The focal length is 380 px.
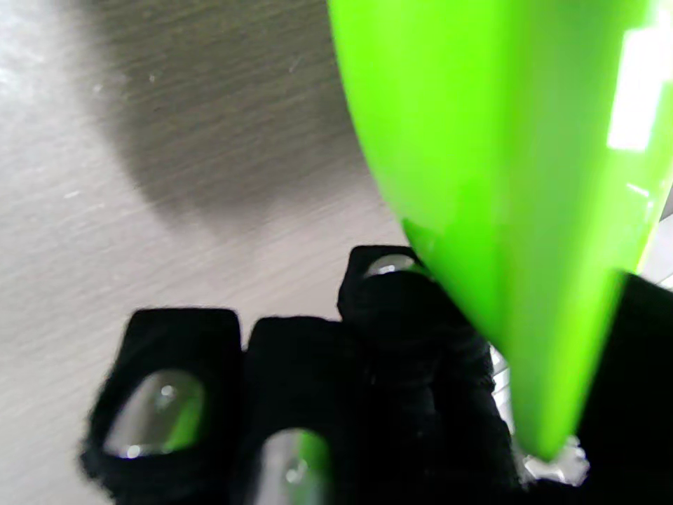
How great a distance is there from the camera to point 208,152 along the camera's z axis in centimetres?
11.9

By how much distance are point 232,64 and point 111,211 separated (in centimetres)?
5.7

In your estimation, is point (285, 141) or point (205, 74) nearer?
point (205, 74)

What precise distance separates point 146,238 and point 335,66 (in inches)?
3.31

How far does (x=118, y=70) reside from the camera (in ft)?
0.304

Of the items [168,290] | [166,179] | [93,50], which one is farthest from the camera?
[168,290]

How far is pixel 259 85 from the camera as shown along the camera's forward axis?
11.3 cm

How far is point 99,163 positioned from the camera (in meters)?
0.106

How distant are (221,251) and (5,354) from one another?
82 millimetres

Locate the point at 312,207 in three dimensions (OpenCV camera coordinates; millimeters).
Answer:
(-10, -18, 158)

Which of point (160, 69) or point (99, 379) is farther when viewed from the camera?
point (99, 379)

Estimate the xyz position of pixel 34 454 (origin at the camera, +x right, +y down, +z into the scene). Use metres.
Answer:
(-0.145, 0.097, 0.185)

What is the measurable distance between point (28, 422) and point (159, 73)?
16.3cm

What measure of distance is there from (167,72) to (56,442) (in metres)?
0.188

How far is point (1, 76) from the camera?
84 mm

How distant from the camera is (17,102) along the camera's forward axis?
8.8cm

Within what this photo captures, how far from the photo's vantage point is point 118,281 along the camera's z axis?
0.137m

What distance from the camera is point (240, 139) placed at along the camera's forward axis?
122 millimetres

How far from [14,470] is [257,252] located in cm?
16.4

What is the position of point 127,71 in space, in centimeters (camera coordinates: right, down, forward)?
(-5.1, -4.5, 9.4)

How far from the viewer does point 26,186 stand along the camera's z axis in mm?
101

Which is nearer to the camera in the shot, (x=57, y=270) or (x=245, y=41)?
(x=245, y=41)

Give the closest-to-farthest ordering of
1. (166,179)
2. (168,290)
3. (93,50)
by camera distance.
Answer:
(93,50), (166,179), (168,290)
